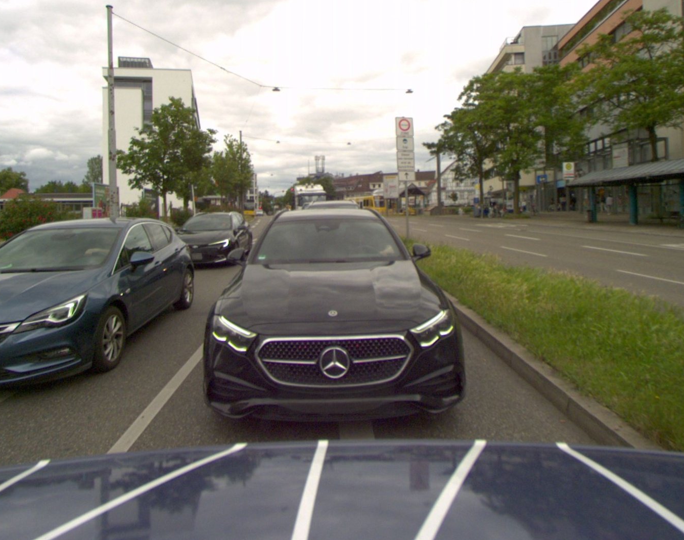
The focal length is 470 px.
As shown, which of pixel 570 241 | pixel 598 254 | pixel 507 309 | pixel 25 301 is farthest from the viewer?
pixel 570 241

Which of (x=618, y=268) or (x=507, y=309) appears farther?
(x=618, y=268)

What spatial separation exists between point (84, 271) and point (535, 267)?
1052cm

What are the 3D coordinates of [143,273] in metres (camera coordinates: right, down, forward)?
(-2.19, 0.02, 5.08)

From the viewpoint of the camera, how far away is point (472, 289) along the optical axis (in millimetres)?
7014

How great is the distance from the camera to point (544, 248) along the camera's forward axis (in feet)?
56.4

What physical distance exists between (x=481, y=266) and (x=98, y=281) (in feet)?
23.4

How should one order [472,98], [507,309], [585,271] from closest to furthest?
[507,309]
[585,271]
[472,98]

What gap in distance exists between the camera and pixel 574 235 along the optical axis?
24.1 metres

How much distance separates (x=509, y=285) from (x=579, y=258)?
317 inches

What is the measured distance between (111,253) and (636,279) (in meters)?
10.5

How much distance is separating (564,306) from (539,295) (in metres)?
1.03

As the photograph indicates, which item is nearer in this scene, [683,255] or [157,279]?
[157,279]

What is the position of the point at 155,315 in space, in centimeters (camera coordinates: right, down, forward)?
(-231, 54, 576)

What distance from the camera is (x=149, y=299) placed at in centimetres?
553

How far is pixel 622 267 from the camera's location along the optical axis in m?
12.4

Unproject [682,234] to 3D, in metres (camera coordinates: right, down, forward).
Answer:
(15.36, -1.71, 21.71)

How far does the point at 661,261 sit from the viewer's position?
13.8m

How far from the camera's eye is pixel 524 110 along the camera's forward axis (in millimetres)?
35153

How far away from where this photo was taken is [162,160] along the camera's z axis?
2700 cm

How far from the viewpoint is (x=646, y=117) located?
25.2 meters

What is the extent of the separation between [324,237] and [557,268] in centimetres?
945

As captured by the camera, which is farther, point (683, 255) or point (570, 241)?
point (570, 241)
